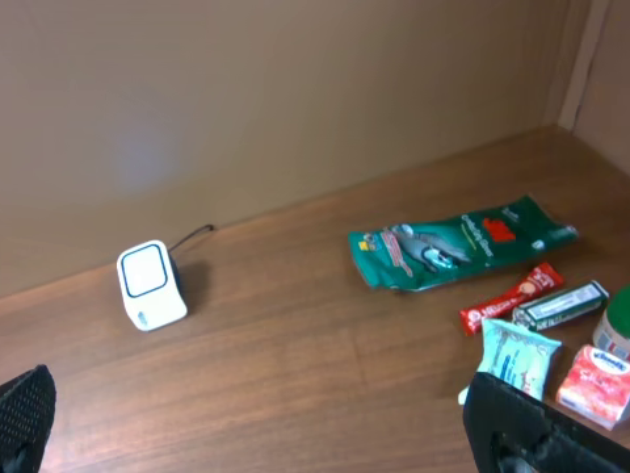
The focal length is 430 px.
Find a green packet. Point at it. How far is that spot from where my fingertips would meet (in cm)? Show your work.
Where the fingertips would meet: pixel (259, 391), depth ≈ 9.5 cm
Green packet: pixel (414, 256), depth ≈ 64.1 cm
Ahead = object depth - fingertip depth = 64.1 - 9.5 = 54.6 cm
Right of the fingertips ≈ 23.2 cm
Down from the fingertips ≈ -0.2 cm
Distance = √(ahead² + right² + down²) = √(54.6² + 23.2² + (-0.2)²) = 59.3 cm
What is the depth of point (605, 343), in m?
0.476
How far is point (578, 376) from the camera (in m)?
0.458
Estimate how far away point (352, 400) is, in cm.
54.5
